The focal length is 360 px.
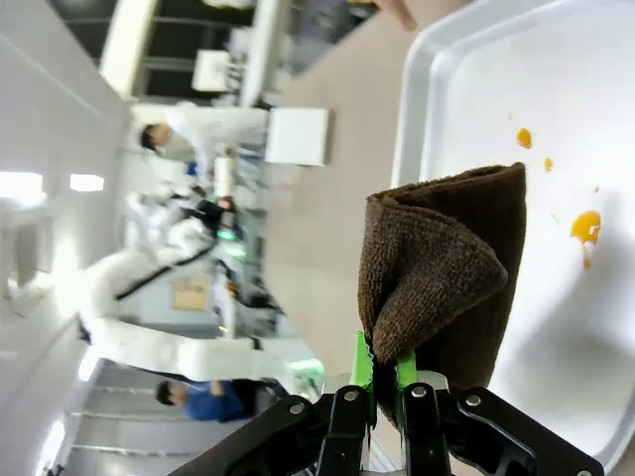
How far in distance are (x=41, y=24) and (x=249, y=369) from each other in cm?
304.2

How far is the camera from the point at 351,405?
0.095 m

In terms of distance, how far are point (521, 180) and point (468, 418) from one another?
89 millimetres

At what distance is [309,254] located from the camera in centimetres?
70.6

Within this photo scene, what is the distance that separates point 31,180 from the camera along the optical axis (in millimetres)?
2365

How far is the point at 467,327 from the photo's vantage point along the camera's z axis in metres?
0.134

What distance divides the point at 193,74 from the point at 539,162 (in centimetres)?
670.9

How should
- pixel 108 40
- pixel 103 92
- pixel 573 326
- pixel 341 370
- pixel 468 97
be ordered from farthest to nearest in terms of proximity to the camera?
pixel 108 40, pixel 103 92, pixel 341 370, pixel 468 97, pixel 573 326

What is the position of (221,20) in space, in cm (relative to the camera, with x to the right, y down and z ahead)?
(-165.6, -417.2, 557.4)

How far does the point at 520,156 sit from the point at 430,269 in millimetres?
194

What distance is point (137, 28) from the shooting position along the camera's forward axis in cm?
488.8

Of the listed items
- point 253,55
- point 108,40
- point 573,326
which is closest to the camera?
point 573,326

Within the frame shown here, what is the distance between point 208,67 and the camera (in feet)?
14.855

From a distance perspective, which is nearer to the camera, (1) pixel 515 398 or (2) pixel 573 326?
(2) pixel 573 326

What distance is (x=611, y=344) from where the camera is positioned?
0.523 ft

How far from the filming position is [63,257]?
3250 millimetres

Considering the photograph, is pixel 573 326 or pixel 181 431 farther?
pixel 181 431

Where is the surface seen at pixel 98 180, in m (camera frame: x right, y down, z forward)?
(-2.957, -0.936, 4.364)

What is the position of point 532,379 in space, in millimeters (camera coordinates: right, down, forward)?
(159, 95, 217)

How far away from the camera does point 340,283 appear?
55.2 cm

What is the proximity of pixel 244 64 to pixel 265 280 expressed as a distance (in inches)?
183.46

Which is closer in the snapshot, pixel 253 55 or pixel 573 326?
pixel 573 326

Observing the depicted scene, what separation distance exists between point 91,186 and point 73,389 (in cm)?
255.1
